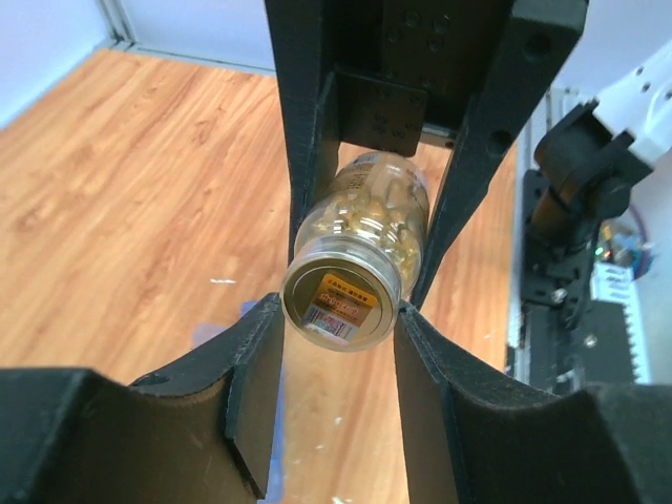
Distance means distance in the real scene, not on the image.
| point-to-point distance the spot at pixel (351, 307)–the spot at pixel (197, 76) | 65.0 cm |
| sensor-to-spot at pixel (197, 76) distance | 65.6 cm |
| the spot at pixel (489, 211) observed depth | 49.1 cm |
| the spot at pixel (487, 453) → the spot at pixel (606, 102) length | 38.9 cm |
| the spot at pixel (487, 453) depth estimate | 5.5 cm |
| the spot at pixel (351, 307) observed depth | 13.3 cm |
| distance from the spot at pixel (489, 211) to the spot at pixel (278, 205) | 25.4 cm |
